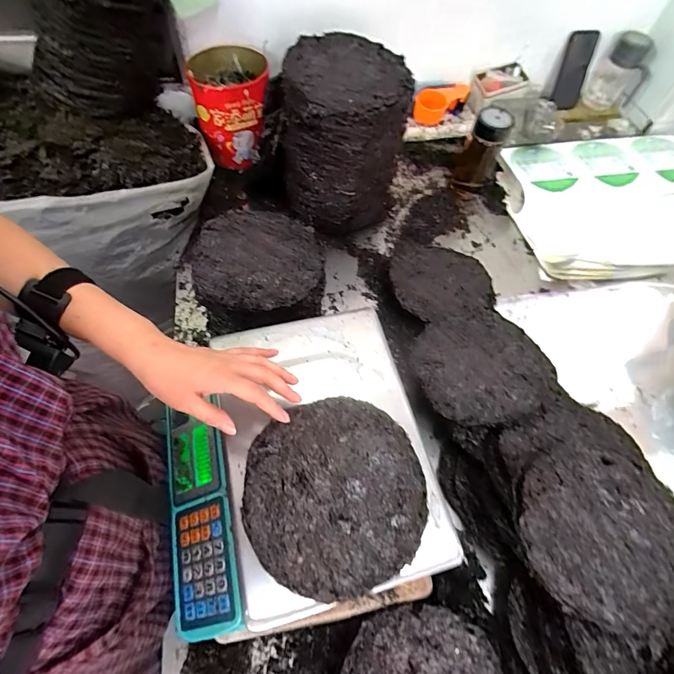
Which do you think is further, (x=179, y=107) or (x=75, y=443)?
(x=179, y=107)

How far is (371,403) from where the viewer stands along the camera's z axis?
0.472m

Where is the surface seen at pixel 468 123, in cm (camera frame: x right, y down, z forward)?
(35.7, -58.2, 103.1)

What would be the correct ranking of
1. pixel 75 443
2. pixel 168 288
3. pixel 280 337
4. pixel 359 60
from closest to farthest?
pixel 75 443 < pixel 280 337 < pixel 359 60 < pixel 168 288

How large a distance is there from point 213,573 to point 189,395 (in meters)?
0.208

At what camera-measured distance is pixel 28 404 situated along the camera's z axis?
261mm

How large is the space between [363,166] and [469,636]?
2.270 ft

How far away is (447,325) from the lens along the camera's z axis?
0.646 metres

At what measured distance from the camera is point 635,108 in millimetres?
1047

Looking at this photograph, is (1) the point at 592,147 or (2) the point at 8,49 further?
(1) the point at 592,147

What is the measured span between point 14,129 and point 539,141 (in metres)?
1.123

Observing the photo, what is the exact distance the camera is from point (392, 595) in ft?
1.536

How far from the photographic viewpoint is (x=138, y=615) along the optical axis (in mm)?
378

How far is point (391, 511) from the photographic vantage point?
16.02 inches

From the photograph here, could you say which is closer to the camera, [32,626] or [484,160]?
[32,626]

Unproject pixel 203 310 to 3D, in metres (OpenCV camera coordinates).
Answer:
(-0.250, -0.050, 0.708)

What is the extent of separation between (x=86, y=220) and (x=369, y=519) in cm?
62.9

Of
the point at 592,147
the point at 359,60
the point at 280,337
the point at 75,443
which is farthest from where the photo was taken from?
the point at 592,147

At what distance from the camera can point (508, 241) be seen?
0.857 meters

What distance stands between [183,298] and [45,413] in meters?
0.477

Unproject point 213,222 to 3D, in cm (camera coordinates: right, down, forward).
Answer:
(-20.3, -18.8, 62.3)

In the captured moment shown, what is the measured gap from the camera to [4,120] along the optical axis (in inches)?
27.96

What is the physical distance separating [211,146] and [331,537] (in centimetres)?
82.6
